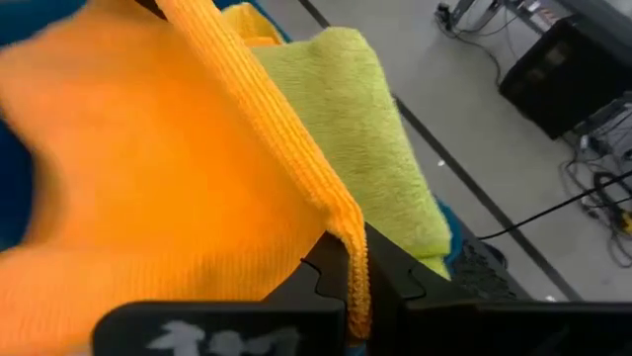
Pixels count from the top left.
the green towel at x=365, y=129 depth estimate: 5.2 in
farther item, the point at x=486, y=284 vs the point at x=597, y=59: The point at x=597, y=59
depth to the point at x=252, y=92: 4.3 in
